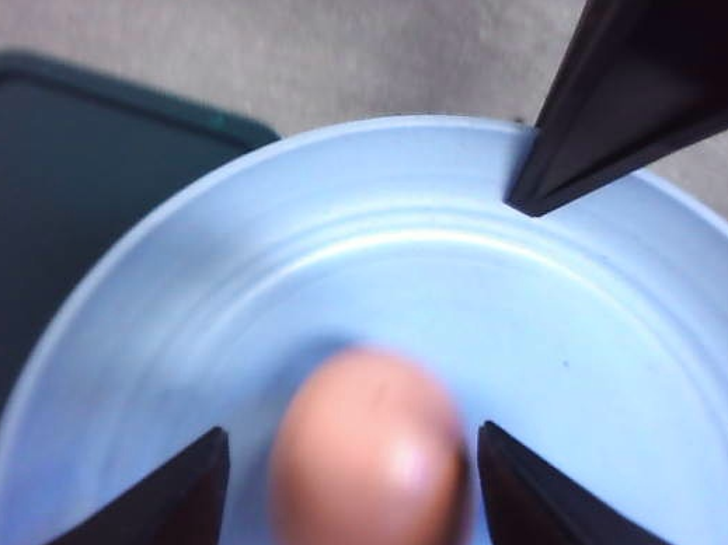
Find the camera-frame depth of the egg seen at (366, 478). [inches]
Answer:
Depth: 4.4 in.
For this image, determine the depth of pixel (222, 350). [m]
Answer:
Somewhere near 0.159 m.
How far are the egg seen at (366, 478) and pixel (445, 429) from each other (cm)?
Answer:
Looks like 1.9 cm.
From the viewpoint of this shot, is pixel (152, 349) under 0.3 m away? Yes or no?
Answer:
yes
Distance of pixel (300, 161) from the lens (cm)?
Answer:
Somewhere near 14.5 cm.
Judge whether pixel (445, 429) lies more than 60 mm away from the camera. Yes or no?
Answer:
yes
